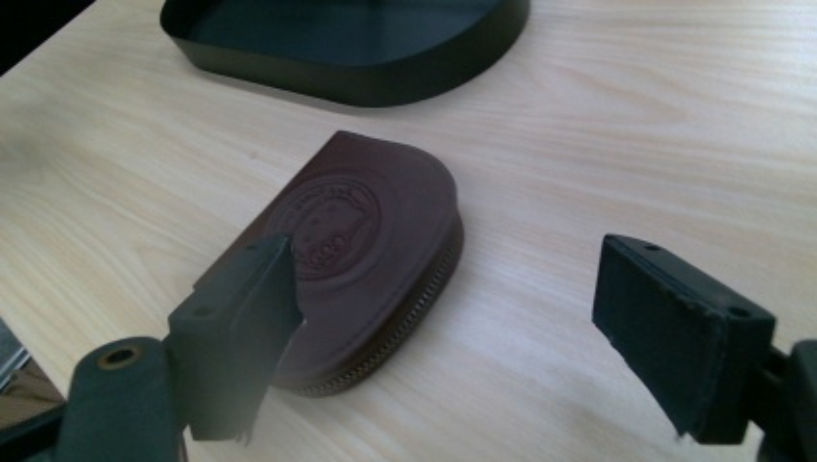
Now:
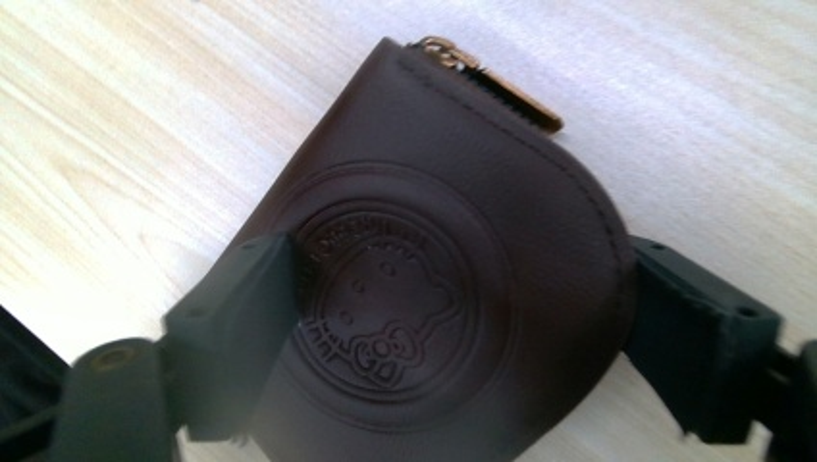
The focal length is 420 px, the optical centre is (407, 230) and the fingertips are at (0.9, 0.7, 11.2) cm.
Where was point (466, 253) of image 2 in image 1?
[372, 191]
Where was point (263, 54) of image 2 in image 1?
[285, 174]
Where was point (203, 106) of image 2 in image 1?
[243, 201]
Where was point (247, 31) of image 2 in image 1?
[279, 167]
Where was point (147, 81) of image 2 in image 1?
[214, 195]
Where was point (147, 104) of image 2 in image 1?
[209, 205]
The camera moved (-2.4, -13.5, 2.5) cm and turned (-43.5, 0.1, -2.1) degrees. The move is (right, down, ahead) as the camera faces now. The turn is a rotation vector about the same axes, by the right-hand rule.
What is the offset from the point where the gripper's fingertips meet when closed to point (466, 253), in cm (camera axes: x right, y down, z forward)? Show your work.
Match in image 1: (372, 191)
Lens distortion: small
Corrected for the turn = (372, 191) rotated by (43.5, -0.1, 2.1) degrees = (363, -252)
Parallax in y = -252 − 253 = -505 px
Pixels from centre = -252 − 230 = -482 px
Depth = (focal length × move down − pixels from centre × move ahead) ÷ parallax = (420 × (-13.5) − (-482) × 2.5) ÷ (-505) = (-5670 − (-1205)) ÷ (-505) = -4465 ÷ (-505) = 8.8 cm
Right of the camera = (x − centre x) × depth ÷ focal length = (466 − 407) × 8.8 ÷ 420 = 1.2 cm
Down from the camera = (y − centre y) × depth ÷ focal length = (253 − 230) × 8.8 ÷ 420 = 0.5 cm
From the fingertips = (right, down, depth) − fingertips = (1.2, 0.5, 8.8) − (0.9, 0.7, 11.2) = (0.3, -0.2, -2.4) cm
Is that point where the fingertips would close? yes
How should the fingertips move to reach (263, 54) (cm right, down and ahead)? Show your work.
Match in image 1: (285, 174)
Lens distortion: small
Corrected for the turn = (285, 174) rotated by (43.5, -0.1, 2.1) degrees = (224, -300)
Parallax in y = -300 − 54 = -354 px
Pixels from centre = -300 − 230 = -530 px
Depth = (focal length × move down − pixels from centre × move ahead) ÷ parallax = (420 × (-13.5) − (-530) × 2.5) ÷ (-354) = (-5670 − (-1325)) ÷ (-354) = -4345 ÷ (-354) = 12.3 cm
Right of the camera = (x − centre x) × depth ÷ focal length = (263 − 407) × 12.3 ÷ 420 = -4.2 cm
Down from the camera = (y − centre y) × depth ÷ focal length = (54 − 230) × 12.3 ÷ 420 = -5.2 cm
From the fingertips = (right, down, depth) − fingertips = (-4.2, -5.2, 12.3) − (0.9, 0.7, 11.2) = (-5.1, -5.9, 1.1) cm
Is that point where the fingertips would close? no
